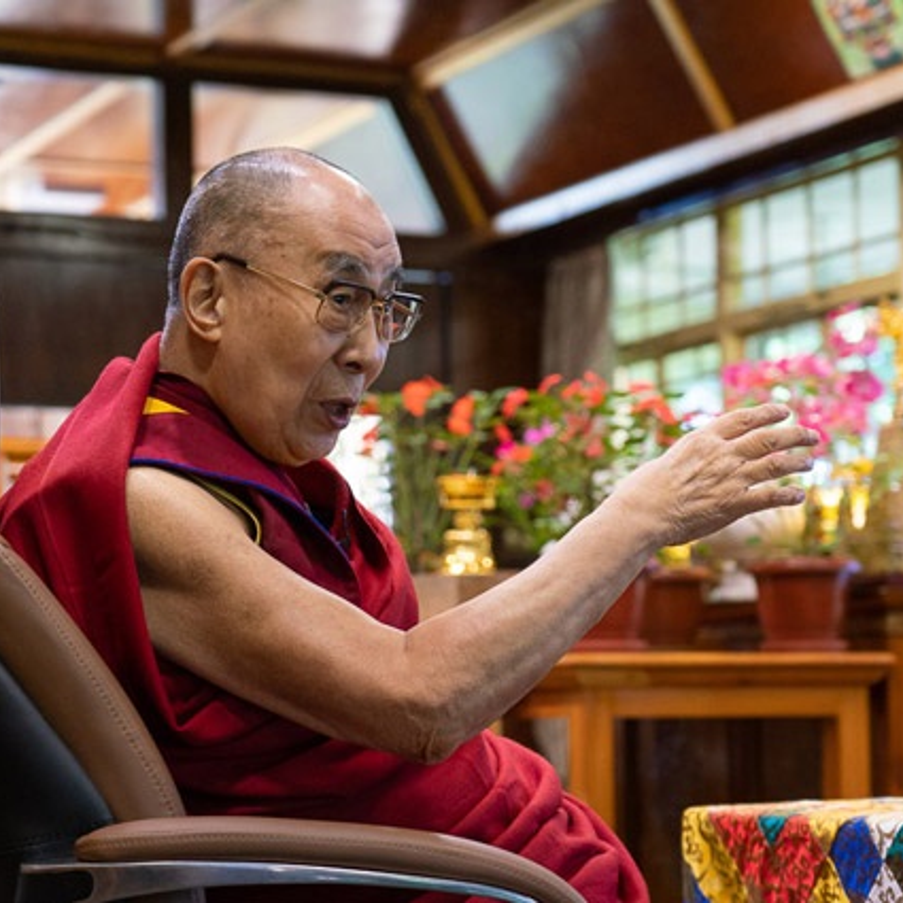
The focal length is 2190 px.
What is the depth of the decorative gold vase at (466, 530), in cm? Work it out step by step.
Endpoints: (466, 472), (468, 576)
Real span: about 18.4 cm
Span in pixels = sqrt((468 - 466)^2 + (576 - 472)^2) = 104 px
Depth = focal length * real span / span in pixels = 2190 * 18.4 / 104 = 387.5 cm
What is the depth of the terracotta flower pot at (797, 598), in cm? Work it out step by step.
Endpoints: (750, 570), (856, 570)
Real span: about 17.4 cm
Span in pixels = 856 - 750 = 106 px
Depth = focal length * real span / span in pixels = 2190 * 17.4 / 106 = 359.5 cm
